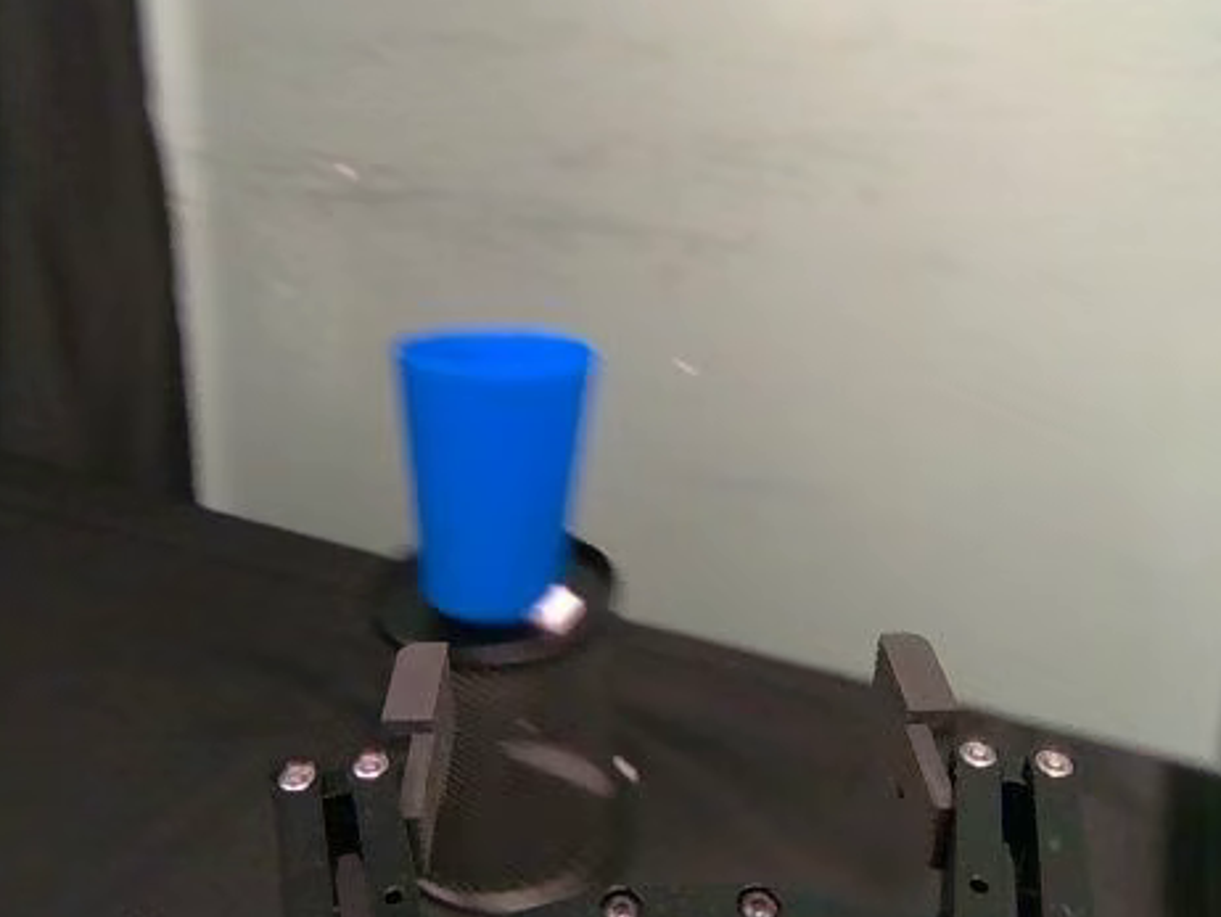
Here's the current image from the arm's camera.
The longest visible dimension of the blue cup located at (495, 466) is 0.094 m.
The breadth of the blue cup located at (495, 466) is about 0.049 m.
